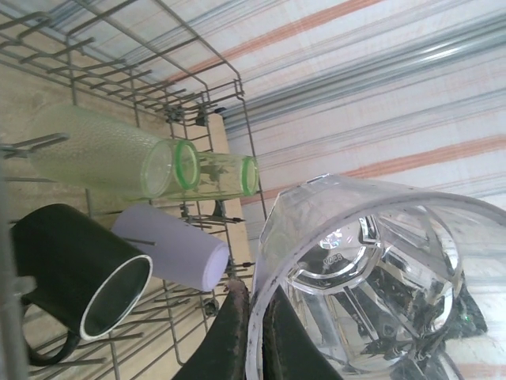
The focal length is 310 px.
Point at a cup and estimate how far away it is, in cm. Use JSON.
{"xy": [92, 277], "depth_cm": 23.1}
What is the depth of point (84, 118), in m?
0.28
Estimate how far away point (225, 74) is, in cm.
69.1
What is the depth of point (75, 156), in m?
0.27
